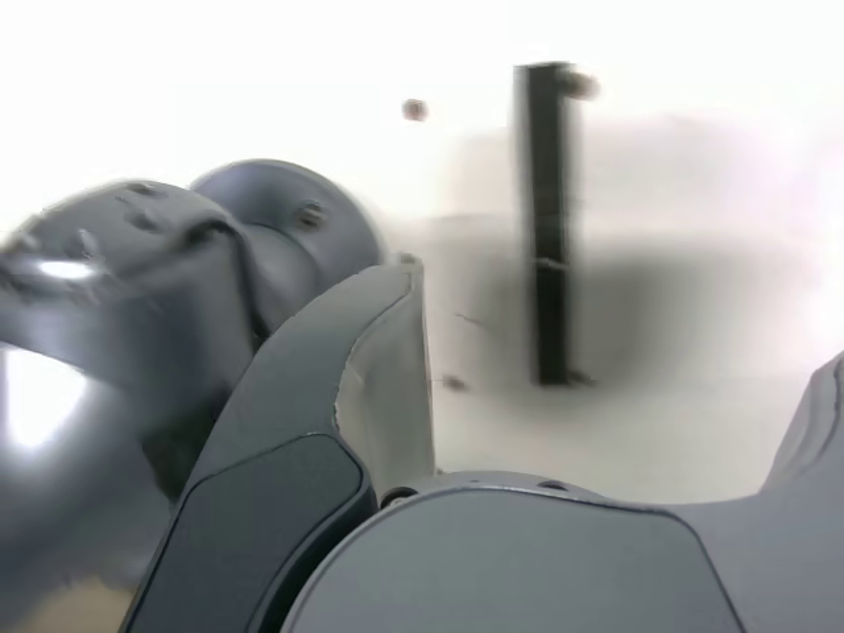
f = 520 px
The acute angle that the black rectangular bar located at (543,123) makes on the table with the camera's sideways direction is 82°.
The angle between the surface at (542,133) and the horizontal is 0°.
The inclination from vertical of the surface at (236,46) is 90°.
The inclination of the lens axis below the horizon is 60°.
